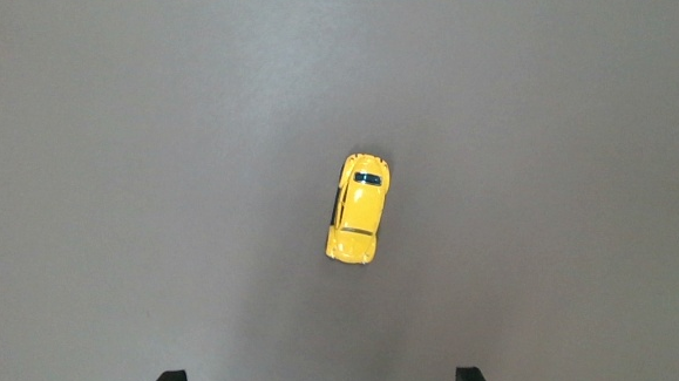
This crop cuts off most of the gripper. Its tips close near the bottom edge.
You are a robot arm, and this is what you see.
How far must the fingertips go to be at the yellow beetle car at (364, 179)? No need to be exact. 27 cm.
